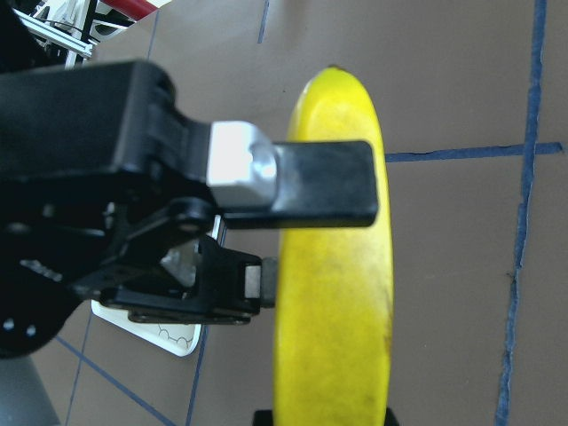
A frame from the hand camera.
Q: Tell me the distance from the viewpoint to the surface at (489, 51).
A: roughly 396mm
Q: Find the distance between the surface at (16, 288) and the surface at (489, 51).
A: roughly 429mm
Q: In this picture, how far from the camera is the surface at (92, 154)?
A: roughly 84mm
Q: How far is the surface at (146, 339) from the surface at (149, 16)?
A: roughly 755mm
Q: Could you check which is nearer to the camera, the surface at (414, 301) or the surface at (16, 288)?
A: the surface at (16, 288)
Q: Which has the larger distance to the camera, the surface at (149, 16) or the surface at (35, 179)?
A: the surface at (149, 16)
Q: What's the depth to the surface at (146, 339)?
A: roughly 696mm
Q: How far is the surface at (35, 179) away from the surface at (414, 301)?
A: roughly 369mm
